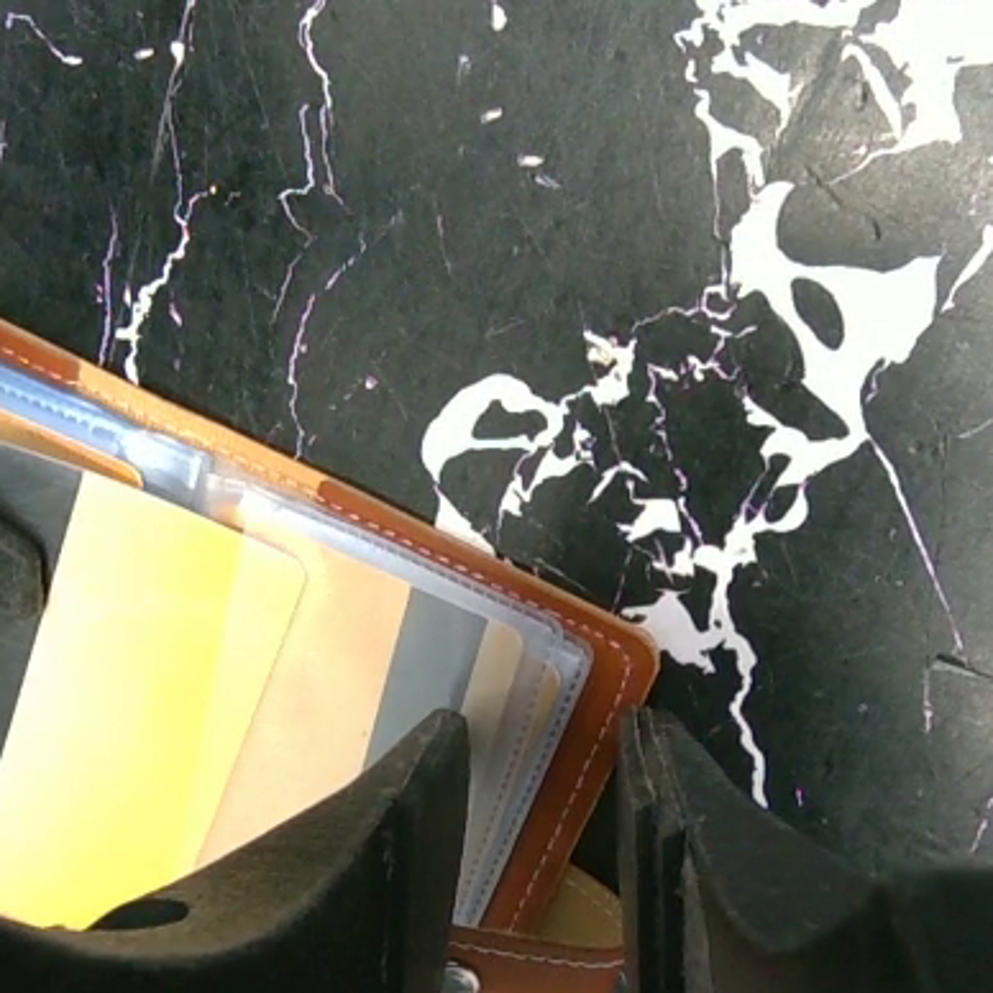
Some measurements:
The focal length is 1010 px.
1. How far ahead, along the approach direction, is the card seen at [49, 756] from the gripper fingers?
0.3 in
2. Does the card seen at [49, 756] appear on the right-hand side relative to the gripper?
no
